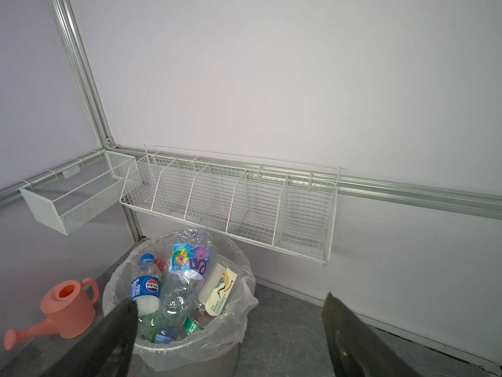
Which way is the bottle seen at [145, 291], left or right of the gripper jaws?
Left
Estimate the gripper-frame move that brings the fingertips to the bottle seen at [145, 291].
6.3 in to the left, 10.3 in down, 8.9 in forward
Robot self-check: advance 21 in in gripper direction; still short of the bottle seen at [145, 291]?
No
